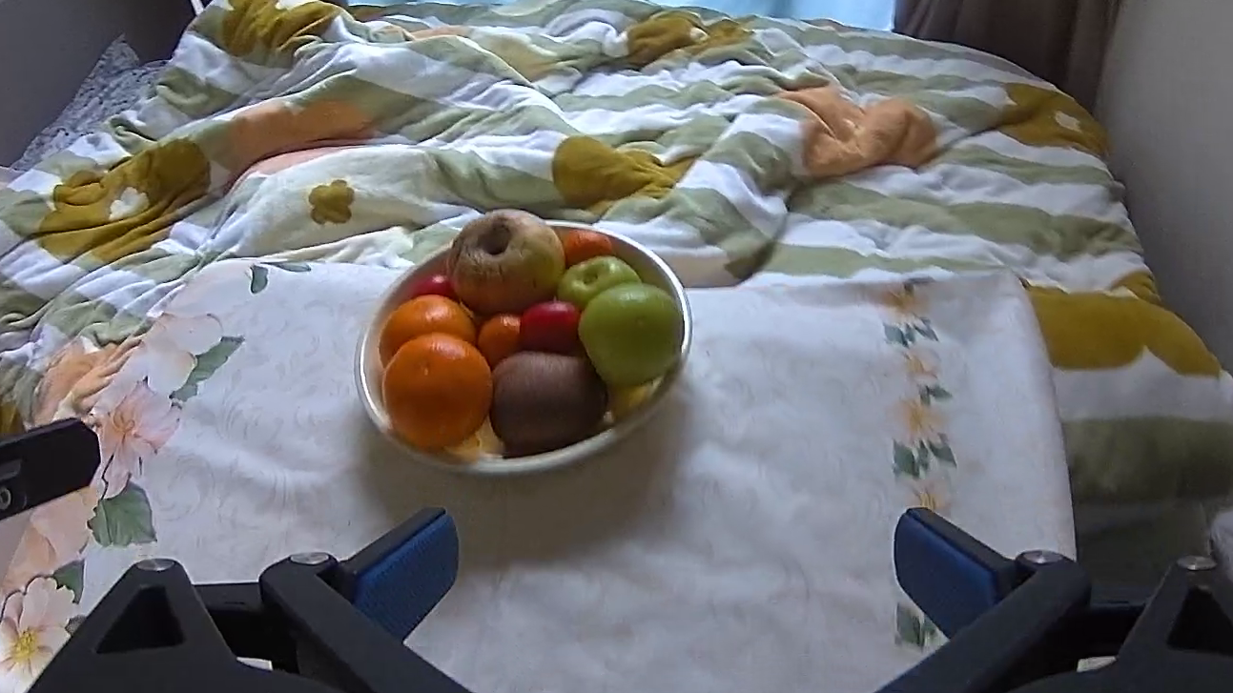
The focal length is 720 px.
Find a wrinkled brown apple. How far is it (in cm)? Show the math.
Location: (506, 260)
Opposite edges: (453, 286), (560, 238)
Apparent size = √((560 - 453)² + (286 - 238)²) = 117 px
Physical size ≈ 7.0 cm
Distance from the camera = focal length × physical size / apparent size = 720 × 7.0 / 117 = 43.1 cm
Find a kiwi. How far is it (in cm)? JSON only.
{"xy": [549, 401], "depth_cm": 36.1}
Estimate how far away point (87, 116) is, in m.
0.991
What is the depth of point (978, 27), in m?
1.256
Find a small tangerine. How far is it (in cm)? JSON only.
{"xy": [500, 336], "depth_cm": 39.3}
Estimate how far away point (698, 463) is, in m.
0.381
